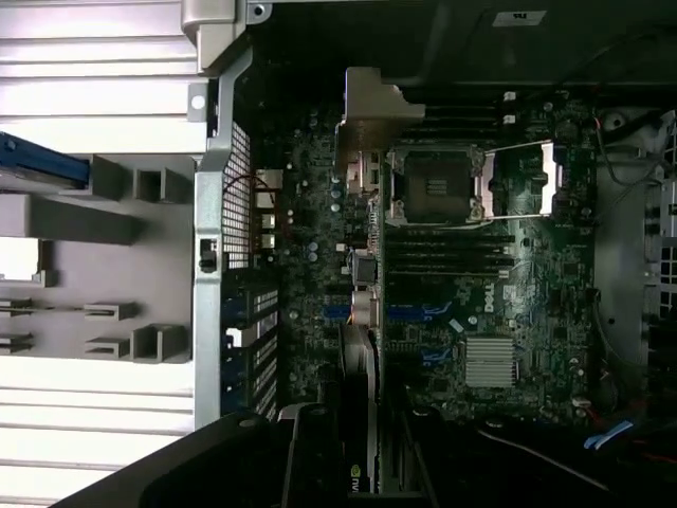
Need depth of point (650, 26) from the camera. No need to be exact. 277 mm
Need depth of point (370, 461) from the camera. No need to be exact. 129 mm
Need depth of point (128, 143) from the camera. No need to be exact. 423 mm
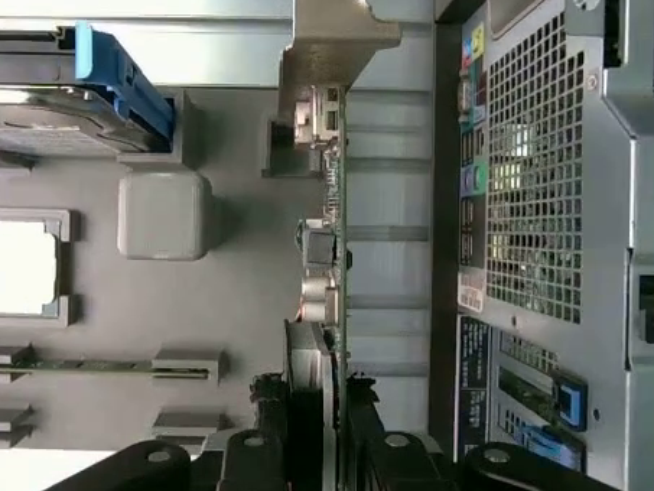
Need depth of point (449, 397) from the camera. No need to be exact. 324 mm
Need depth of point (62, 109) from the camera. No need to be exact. 183 mm
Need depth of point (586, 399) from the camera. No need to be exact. 192 mm
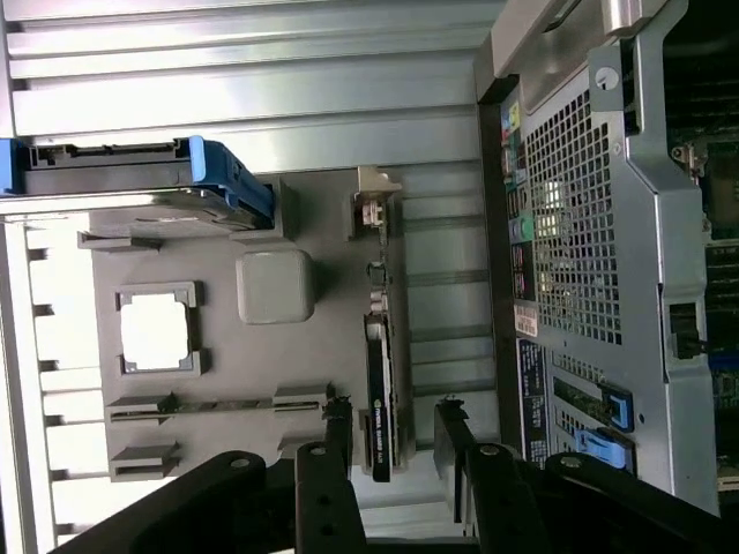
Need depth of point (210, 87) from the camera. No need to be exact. 322 mm
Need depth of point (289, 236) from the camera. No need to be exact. 296 mm
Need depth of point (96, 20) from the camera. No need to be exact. 321 mm
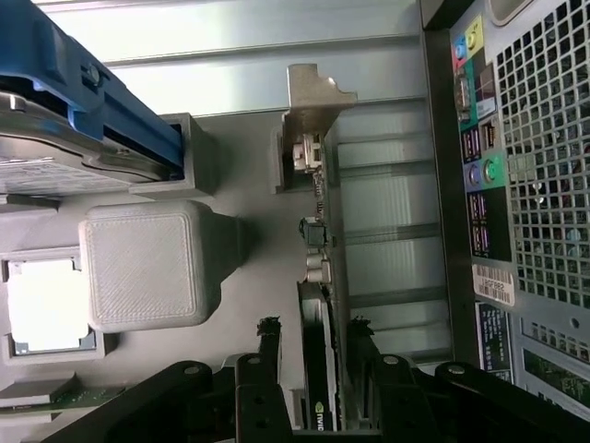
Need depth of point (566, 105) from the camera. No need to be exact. 133 mm
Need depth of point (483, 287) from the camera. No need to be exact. 201 mm
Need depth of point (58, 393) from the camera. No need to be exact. 203 mm
